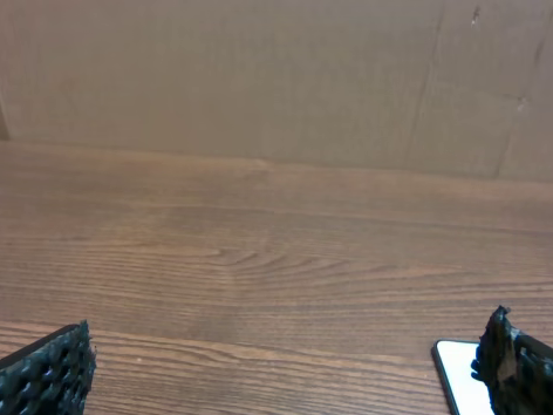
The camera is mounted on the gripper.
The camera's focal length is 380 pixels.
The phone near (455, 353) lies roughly 25.6 cm from the fingertips.
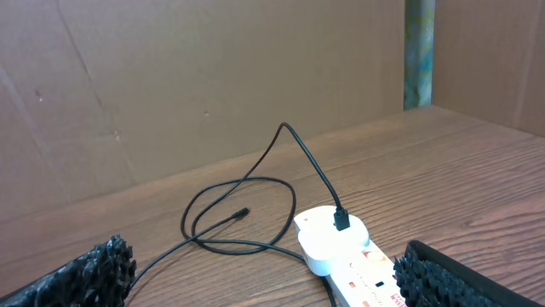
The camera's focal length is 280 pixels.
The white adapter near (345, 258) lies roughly 20.1 cm from the fingertips.
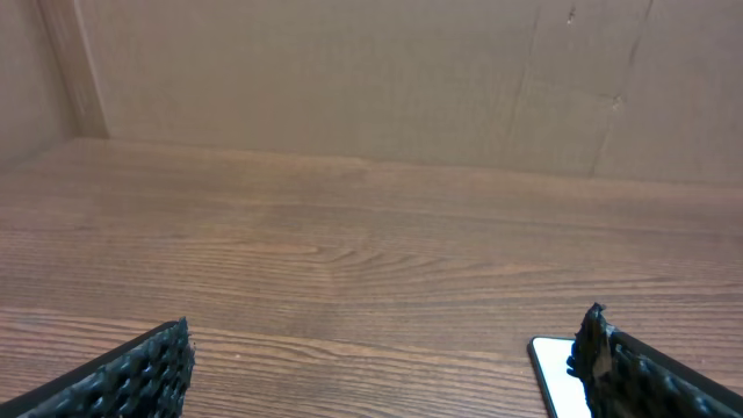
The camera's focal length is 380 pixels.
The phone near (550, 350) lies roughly 25.6 cm from the fingertips.
